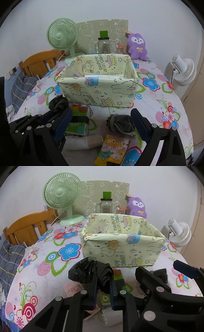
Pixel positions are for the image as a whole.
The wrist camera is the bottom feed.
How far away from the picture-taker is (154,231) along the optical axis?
7.79 inches

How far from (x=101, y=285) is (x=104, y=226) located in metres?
0.227

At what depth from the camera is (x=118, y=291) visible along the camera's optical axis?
7.5cm

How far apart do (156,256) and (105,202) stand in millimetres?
408

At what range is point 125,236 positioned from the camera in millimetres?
147

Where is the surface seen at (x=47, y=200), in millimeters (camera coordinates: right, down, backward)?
(-295, -271, -313)

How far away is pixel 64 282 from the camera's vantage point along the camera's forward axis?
0.569 feet

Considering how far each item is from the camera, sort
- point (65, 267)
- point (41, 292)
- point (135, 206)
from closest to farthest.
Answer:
point (41, 292) < point (65, 267) < point (135, 206)

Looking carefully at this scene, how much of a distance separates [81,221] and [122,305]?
0.513m

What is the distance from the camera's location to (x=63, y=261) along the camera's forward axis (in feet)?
0.741

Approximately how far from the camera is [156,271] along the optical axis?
143 millimetres

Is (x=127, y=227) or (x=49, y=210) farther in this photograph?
(x=49, y=210)

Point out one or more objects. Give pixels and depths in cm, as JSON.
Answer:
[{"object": "crumpled black plastic bag", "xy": [90, 272], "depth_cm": 12.5}, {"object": "yellow cartoon-print box", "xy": [122, 247], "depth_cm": 16.2}, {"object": "flowered tablecloth", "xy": [34, 268], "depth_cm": 19.7}]

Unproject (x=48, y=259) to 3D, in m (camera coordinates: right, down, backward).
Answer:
(-0.181, 0.032, -0.232)

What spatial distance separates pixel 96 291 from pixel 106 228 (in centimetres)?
24.4

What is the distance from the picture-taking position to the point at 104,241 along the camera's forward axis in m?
0.151

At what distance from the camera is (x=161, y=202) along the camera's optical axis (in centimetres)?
52.7

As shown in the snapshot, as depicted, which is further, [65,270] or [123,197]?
[123,197]
